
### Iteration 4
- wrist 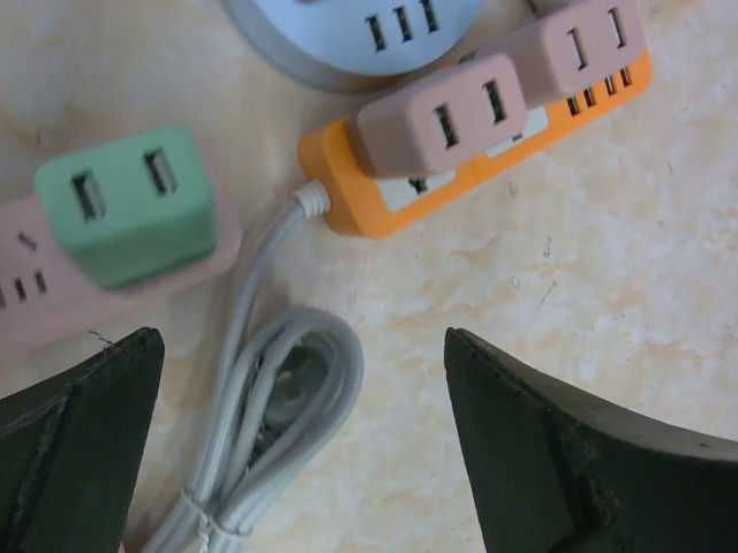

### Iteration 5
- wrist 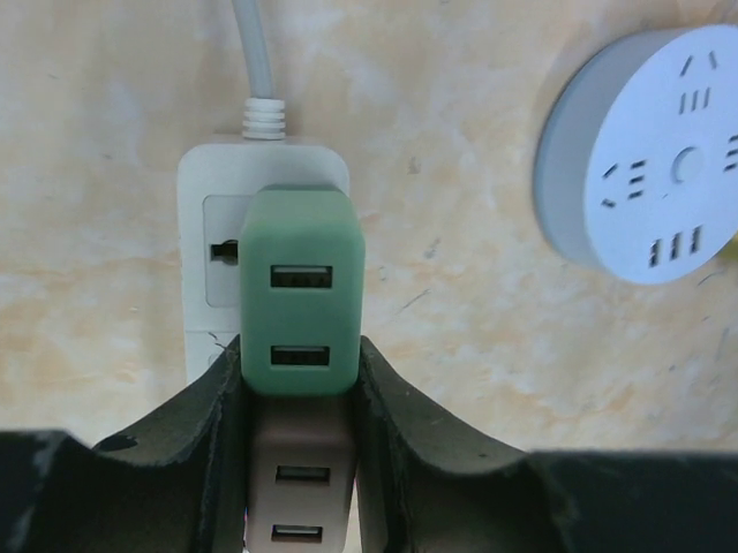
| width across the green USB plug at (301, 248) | 0.025 m |

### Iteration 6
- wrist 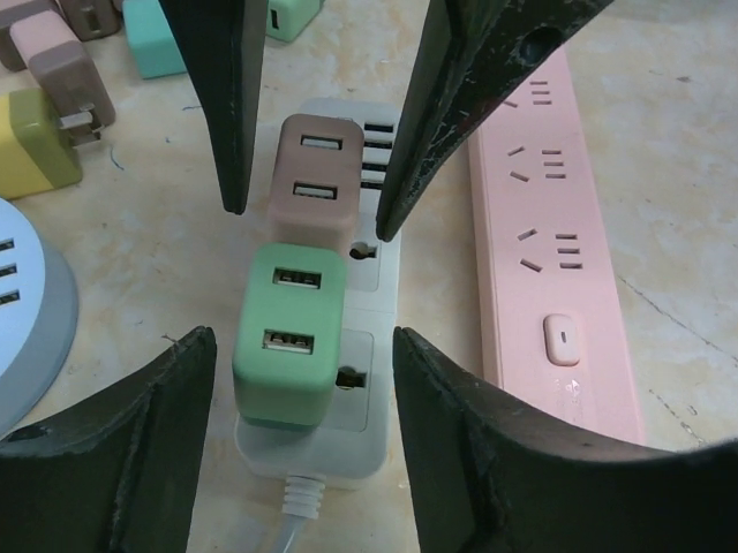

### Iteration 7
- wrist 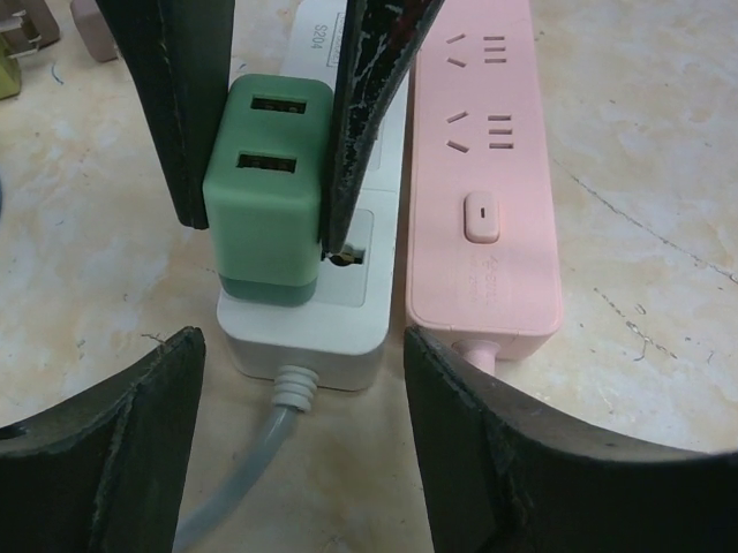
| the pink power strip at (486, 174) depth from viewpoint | 0.163 m |
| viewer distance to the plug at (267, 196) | 0.100 m |
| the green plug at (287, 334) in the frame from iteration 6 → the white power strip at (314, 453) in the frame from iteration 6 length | 0.051 m |
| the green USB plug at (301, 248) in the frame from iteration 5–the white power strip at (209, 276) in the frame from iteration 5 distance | 0.047 m |
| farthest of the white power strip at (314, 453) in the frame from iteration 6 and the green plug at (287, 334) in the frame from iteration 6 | The white power strip |
